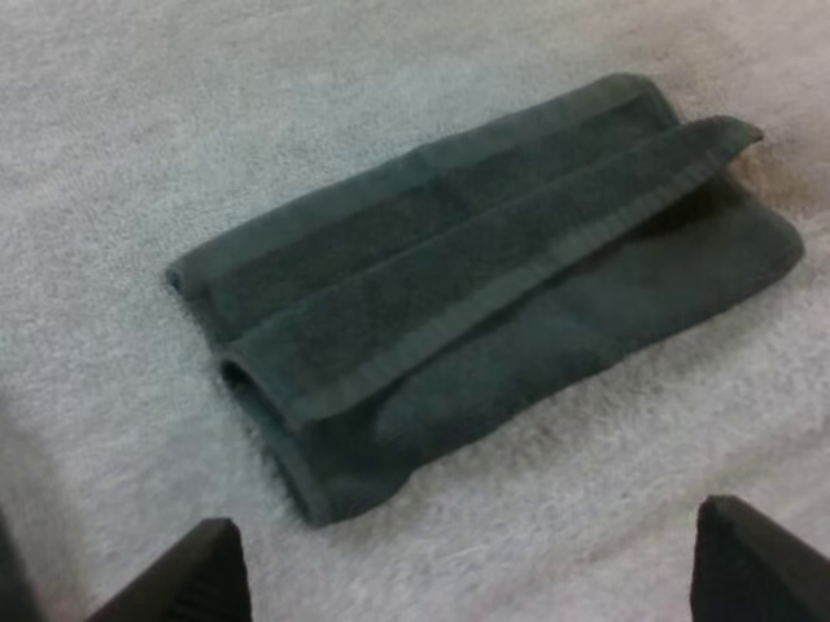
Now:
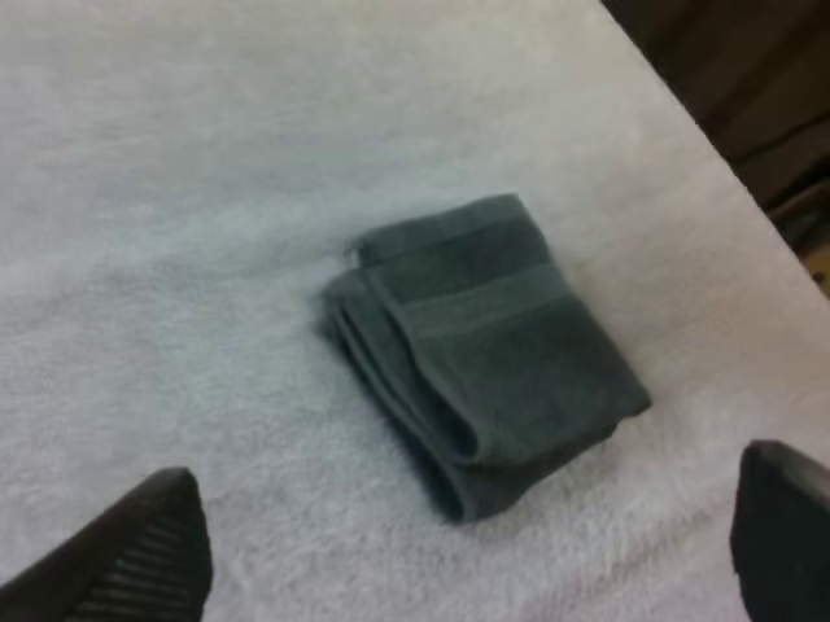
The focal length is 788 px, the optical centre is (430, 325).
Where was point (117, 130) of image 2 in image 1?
out of view
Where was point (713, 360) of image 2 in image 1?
out of view
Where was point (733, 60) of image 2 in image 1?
out of view
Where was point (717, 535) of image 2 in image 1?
out of view
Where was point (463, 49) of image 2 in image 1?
out of view
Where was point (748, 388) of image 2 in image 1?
out of view
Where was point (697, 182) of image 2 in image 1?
out of view
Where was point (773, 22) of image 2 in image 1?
out of view
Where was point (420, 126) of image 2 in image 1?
out of view
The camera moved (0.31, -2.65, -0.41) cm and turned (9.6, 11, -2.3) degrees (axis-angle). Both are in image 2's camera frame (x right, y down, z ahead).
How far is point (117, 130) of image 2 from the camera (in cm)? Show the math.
Same point in image 1: out of view, so can't triangulate
Estimated depth ≈ 39.0 cm
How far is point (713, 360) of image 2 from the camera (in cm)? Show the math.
Same point in image 1: out of view, so can't triangulate
Estimated depth ≈ 51.0 cm
